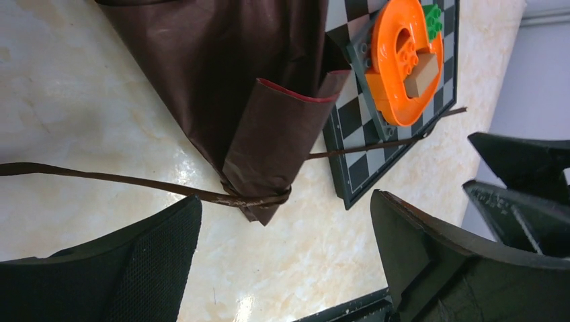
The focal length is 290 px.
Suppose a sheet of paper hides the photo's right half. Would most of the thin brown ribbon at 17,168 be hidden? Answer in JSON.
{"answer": "no"}
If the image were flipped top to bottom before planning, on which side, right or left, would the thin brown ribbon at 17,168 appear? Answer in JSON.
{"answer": "left"}
